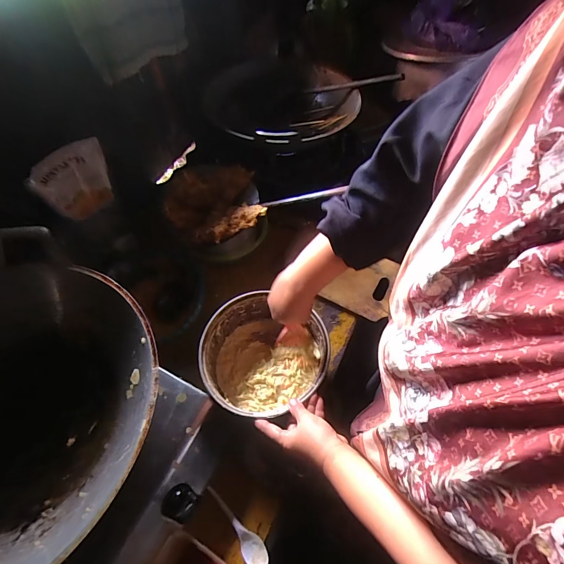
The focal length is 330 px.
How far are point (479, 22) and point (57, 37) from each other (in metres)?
0.931

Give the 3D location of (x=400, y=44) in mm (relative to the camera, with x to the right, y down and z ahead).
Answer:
(332, -664, 924)

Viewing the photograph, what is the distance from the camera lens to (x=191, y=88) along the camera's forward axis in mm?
832

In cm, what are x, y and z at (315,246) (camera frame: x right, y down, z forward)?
(4.4, -4.7, 43.6)

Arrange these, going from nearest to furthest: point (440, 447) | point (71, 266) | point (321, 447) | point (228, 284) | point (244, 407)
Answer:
point (440, 447)
point (321, 447)
point (71, 266)
point (244, 407)
point (228, 284)

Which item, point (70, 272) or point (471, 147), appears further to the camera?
point (70, 272)

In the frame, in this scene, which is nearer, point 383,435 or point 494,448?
point 494,448

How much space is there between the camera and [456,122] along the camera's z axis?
0.295 meters

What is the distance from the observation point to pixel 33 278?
48.1 cm

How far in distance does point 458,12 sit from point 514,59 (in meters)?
0.792

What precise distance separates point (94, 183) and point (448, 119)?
1.914 ft

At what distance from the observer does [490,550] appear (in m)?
0.197

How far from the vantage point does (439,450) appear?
25.4 cm

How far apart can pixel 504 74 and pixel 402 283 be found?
0.199m

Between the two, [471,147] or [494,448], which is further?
[471,147]

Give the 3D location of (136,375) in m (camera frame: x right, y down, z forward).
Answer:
(-0.195, 0.126, 0.444)

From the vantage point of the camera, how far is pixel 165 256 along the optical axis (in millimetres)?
726

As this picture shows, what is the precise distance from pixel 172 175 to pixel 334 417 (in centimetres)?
78.5

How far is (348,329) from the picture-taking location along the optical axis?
0.668 m

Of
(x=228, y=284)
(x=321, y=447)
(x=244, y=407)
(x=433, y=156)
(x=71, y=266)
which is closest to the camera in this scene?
(x=433, y=156)

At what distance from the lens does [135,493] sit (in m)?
0.443

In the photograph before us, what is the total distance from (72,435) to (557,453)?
518 mm

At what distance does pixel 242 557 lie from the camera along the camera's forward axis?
1.622 ft
